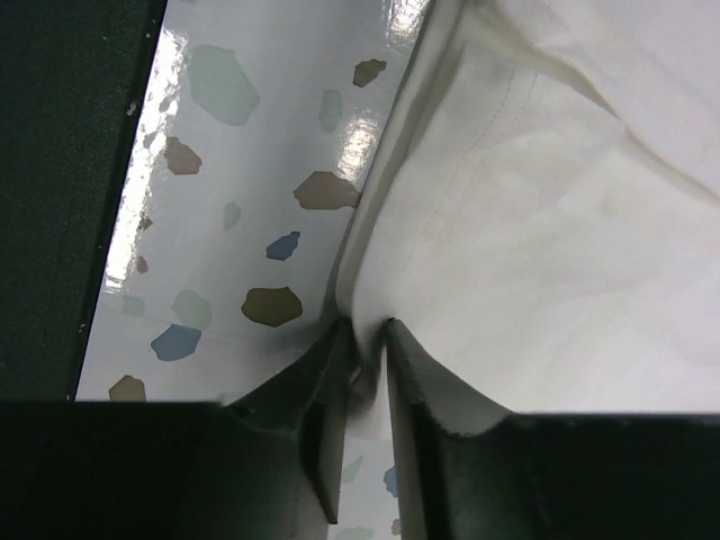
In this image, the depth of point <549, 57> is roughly 12 cm.
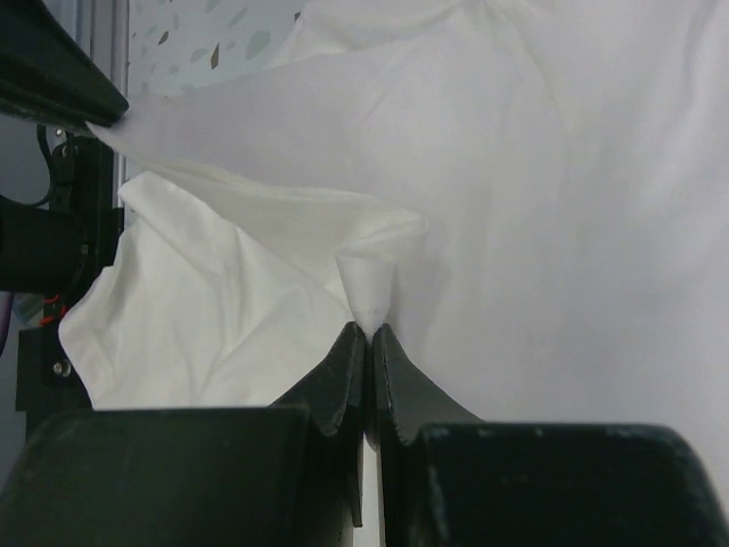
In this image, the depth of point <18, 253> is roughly 29 cm.
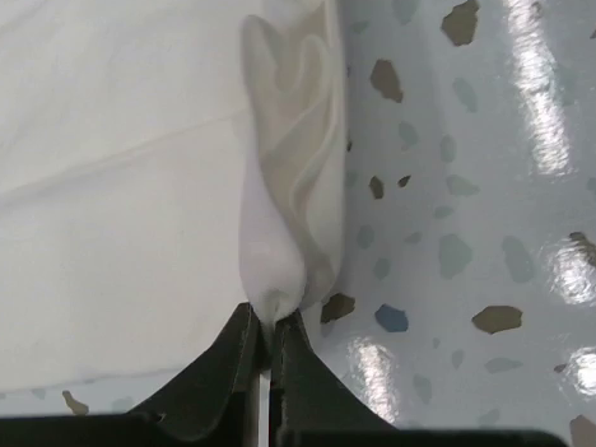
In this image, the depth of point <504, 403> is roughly 22 cm.
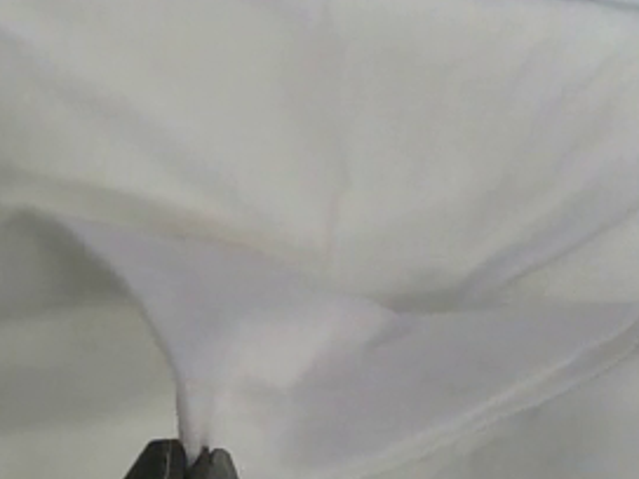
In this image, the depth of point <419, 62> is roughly 27 cm.
